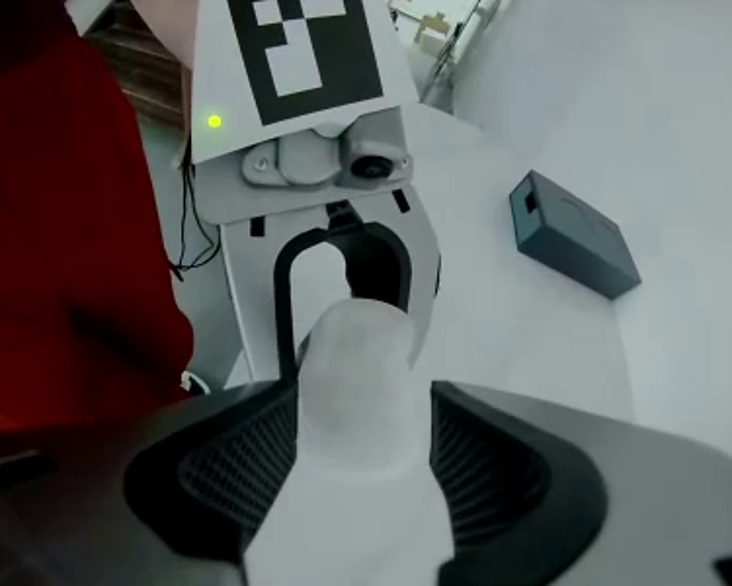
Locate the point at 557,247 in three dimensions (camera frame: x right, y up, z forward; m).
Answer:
(0.303, 0.062, 0.417)

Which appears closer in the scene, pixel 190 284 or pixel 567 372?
pixel 567 372

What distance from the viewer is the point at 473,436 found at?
3.48 inches

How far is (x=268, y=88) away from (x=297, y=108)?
12 mm

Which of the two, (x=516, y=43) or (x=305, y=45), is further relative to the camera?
(x=516, y=43)

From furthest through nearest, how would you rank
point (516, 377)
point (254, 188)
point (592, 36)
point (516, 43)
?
point (516, 43) → point (592, 36) → point (516, 377) → point (254, 188)

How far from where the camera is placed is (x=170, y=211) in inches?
48.37

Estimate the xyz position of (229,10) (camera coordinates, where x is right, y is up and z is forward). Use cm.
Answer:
(-4.2, 8.4, 5.9)

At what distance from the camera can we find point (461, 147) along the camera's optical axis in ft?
1.793

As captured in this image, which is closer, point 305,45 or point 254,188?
point 305,45

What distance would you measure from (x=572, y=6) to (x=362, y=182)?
64.39 inches

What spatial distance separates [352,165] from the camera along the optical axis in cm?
10.9

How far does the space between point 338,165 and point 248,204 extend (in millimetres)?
41

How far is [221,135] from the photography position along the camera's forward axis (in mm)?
77

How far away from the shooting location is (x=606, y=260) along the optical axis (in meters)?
0.411

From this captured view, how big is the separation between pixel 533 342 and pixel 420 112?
0.519m

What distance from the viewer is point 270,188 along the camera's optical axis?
0.114 metres

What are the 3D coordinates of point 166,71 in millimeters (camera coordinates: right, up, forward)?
(-1127, 1188, 1136)

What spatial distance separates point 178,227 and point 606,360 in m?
1.563

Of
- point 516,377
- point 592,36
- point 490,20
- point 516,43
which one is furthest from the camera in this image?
point 490,20

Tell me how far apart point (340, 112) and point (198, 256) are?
137.8 centimetres

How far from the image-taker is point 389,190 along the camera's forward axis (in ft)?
0.447

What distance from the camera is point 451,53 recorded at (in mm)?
2930
